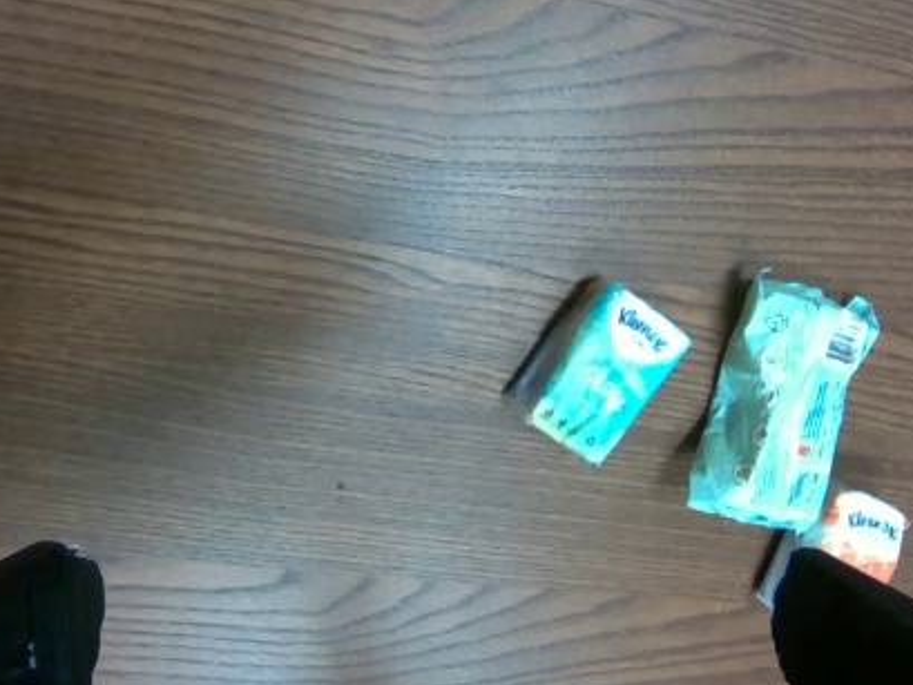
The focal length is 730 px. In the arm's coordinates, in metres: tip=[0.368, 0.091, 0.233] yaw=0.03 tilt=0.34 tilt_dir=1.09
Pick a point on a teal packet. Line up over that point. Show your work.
Teal packet: pixel (802, 340)
Where the gripper would land: (340, 307)
Offset right in the image: about 0.216 m
Offset up in the image: about -0.014 m
Image right, in the arm's axes = (cos(yaw), sin(yaw)) = (cos(0.03), sin(0.03)) = (1.000, 0.030)
Image up, in the arm's axes = (-sin(yaw), cos(yaw)) = (-0.030, 1.000)
Move = offset right * image right + offset up * image up = 0.216 * (1.000, 0.030) + (-0.014) * (-0.030, 1.000) = (0.216, -0.008) m
New position = tip + move = (0.368, 0.091) + (0.216, -0.008) = (0.584, 0.083) m
Distance to move = sqrt(0.216^2 + (-0.008)^2) = 0.216 m
Lined up before the move (within 0.02 m)? 0.216 >= 0.02, so no
